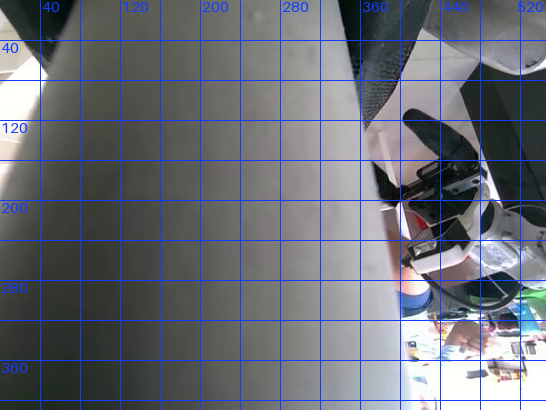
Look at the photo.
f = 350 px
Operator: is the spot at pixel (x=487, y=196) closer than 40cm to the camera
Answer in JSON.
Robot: {"answer": true}
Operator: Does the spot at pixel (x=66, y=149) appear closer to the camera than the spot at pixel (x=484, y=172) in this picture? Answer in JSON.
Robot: {"answer": true}
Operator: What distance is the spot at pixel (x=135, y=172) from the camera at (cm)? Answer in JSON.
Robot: {"answer_cm": 4.8}
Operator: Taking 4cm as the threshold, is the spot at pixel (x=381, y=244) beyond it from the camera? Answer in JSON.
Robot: {"answer": true}
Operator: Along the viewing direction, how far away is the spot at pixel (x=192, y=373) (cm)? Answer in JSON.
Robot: {"answer_cm": 4.0}
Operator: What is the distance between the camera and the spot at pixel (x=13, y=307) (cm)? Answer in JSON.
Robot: {"answer_cm": 4.3}
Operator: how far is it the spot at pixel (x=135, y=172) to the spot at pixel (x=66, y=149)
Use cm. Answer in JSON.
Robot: {"answer_cm": 1.2}
